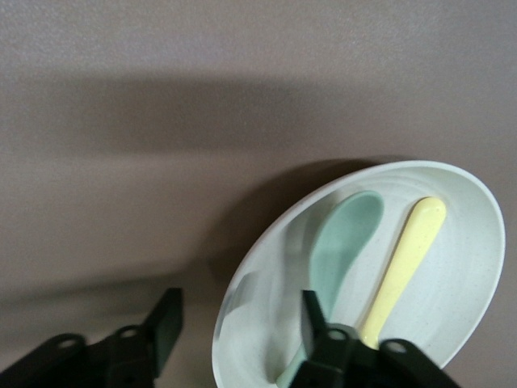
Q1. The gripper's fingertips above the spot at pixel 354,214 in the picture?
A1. no

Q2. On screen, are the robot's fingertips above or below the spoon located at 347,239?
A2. below

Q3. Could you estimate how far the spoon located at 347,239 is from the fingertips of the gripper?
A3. 0.070 m

